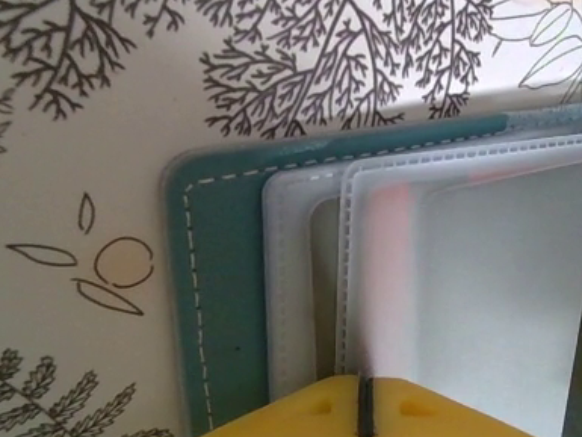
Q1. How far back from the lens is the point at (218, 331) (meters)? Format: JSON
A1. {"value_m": 0.086}

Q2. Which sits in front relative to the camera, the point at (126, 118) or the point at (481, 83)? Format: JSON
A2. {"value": "point at (126, 118)"}

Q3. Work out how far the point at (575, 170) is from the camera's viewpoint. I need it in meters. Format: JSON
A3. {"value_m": 0.102}

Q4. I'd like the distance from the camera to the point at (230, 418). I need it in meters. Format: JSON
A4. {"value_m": 0.093}

